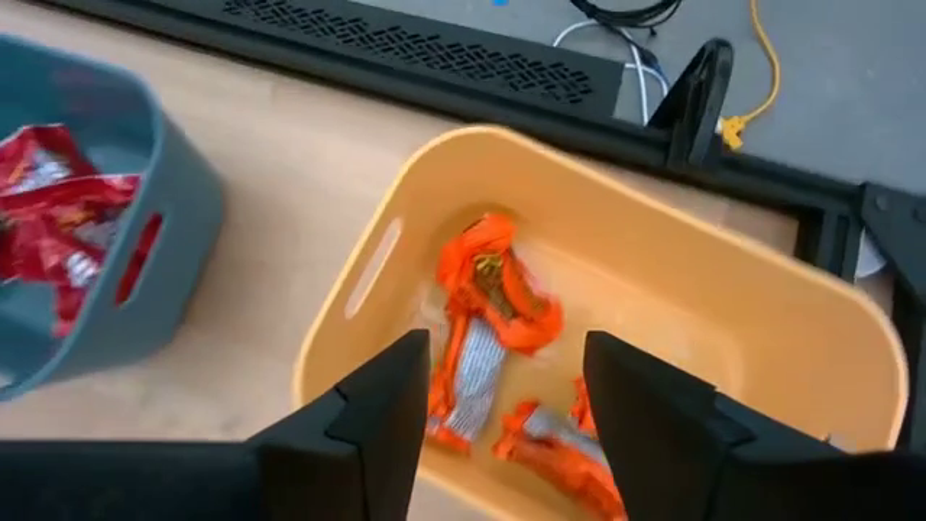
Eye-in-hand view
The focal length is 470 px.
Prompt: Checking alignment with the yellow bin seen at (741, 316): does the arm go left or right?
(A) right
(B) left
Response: (A) right

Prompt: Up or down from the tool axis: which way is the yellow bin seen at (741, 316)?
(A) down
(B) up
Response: (A) down

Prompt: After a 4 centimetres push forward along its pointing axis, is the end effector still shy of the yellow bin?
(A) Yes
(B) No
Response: (A) Yes

